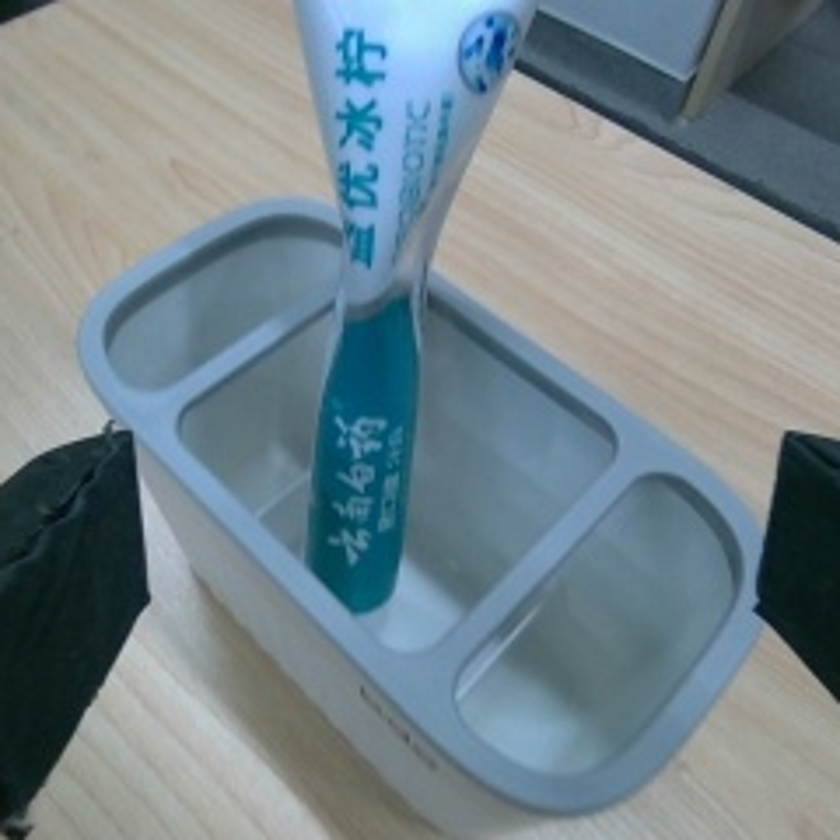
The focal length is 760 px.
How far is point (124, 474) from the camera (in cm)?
8.8
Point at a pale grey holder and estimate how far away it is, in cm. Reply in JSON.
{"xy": [519, 691], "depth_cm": 23.3}
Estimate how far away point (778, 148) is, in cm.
129.6
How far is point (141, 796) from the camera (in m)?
0.219
